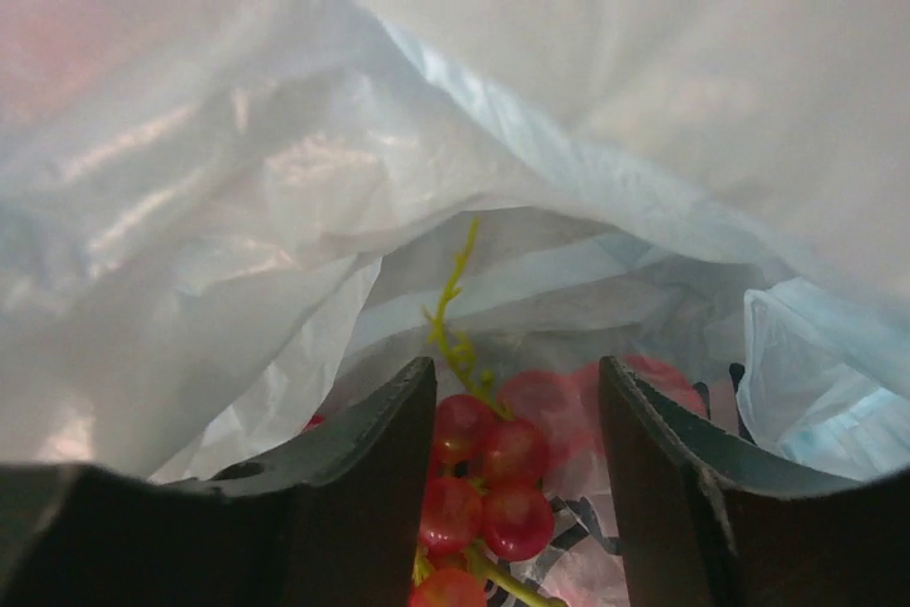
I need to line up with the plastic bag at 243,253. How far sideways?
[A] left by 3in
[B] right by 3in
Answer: A
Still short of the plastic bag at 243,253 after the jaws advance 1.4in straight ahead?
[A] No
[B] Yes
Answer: A
